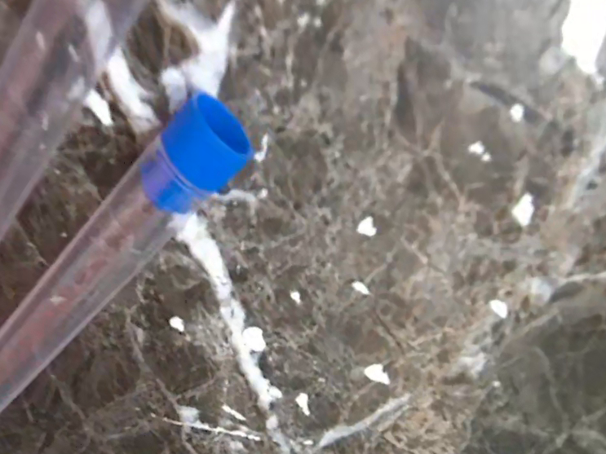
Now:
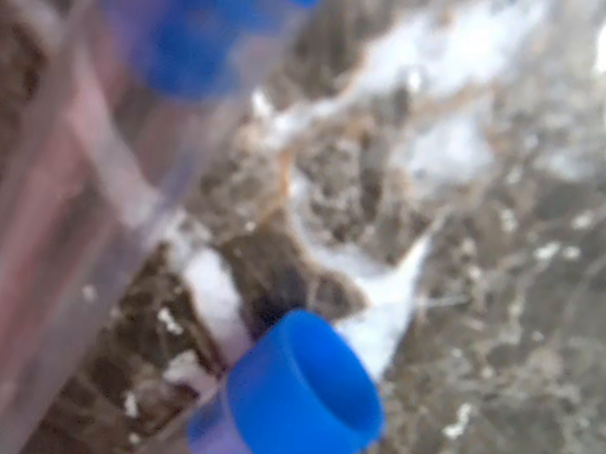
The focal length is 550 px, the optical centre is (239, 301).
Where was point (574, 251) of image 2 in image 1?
[318, 21]
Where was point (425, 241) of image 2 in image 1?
[232, 5]
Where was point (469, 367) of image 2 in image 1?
[265, 104]
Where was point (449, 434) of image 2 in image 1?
[257, 159]
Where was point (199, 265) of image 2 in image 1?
[95, 9]
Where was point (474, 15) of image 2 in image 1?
out of view
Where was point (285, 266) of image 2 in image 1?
[149, 16]
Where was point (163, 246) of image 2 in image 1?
out of view
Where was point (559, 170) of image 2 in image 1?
out of view
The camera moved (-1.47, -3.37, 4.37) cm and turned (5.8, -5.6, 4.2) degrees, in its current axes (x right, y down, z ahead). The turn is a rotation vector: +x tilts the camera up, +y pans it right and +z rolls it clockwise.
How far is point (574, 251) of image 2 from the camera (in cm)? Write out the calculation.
In image 1: (318, 21)
Lens distortion: small, but non-square pixels can throw off triangulation
Depth by eye ≈ 5.9 cm
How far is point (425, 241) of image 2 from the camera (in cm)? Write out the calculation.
In image 1: (232, 5)
Lens distortion: small, but non-square pixels can throw off triangulation
Depth by eye ≈ 6.0 cm
